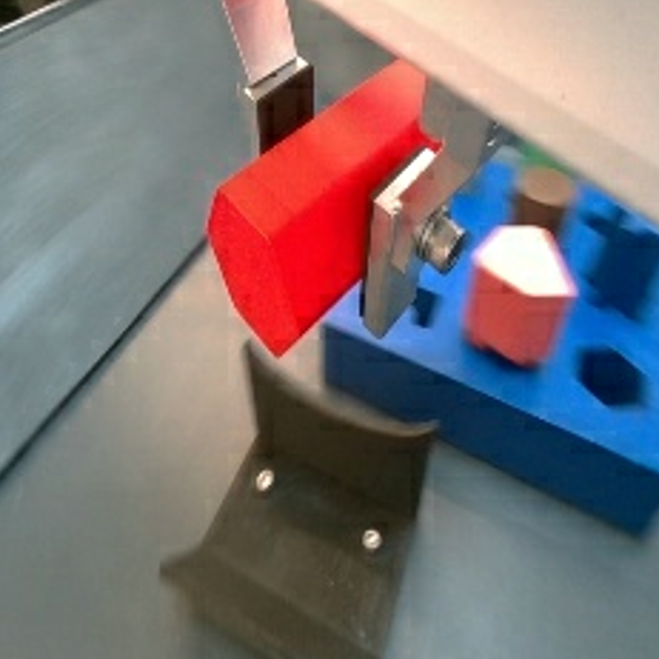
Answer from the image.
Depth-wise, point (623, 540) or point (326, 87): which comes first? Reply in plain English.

Point (623, 540).

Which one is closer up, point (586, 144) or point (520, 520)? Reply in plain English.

Point (586, 144), it seems.

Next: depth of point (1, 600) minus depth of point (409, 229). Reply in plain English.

It's 144 mm deeper.

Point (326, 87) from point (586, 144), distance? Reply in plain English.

Roughly 607 mm in a straight line.

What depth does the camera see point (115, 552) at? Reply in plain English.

Around 277 mm.

